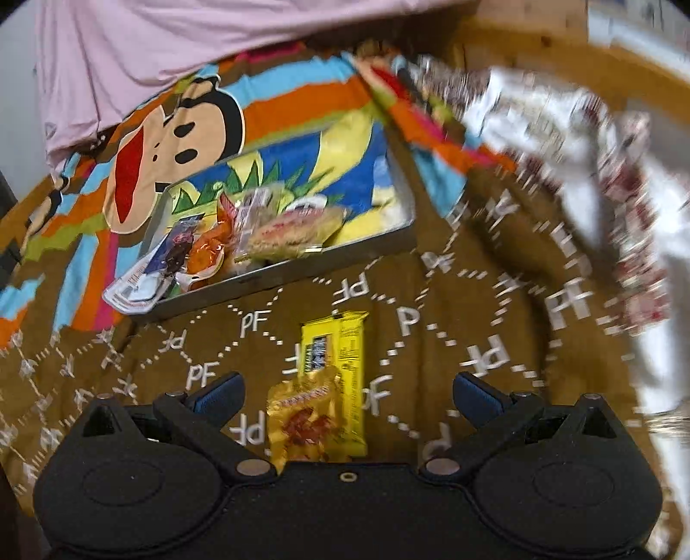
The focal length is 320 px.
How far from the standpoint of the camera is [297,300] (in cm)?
30.3

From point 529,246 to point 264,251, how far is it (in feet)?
0.76

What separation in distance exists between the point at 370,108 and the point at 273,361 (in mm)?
414

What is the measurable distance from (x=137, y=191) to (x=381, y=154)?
42.5 centimetres

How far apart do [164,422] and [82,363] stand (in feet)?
1.16

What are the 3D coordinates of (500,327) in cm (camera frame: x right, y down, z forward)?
(10.9, 2.2, 21.4)

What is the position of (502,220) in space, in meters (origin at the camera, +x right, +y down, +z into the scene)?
(0.127, -0.063, 0.242)

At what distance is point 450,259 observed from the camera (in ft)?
0.92

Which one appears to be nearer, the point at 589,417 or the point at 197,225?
the point at 589,417

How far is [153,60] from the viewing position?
0.52m

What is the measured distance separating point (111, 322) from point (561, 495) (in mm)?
461

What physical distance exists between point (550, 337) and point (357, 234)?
0.707 feet

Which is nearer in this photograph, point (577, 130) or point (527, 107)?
point (577, 130)

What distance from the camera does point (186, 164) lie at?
48.6 cm

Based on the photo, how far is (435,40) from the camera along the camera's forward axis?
0.58 m

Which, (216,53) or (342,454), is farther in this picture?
(216,53)

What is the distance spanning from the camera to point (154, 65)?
522mm

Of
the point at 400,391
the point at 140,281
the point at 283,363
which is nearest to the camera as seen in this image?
the point at 400,391

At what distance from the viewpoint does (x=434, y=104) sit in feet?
1.37

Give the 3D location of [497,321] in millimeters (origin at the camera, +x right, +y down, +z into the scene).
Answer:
(108, 18, 219)

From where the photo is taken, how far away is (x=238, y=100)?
0.50m

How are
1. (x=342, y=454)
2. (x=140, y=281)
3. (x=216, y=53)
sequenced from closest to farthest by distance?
(x=342, y=454), (x=140, y=281), (x=216, y=53)

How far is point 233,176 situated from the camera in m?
0.46
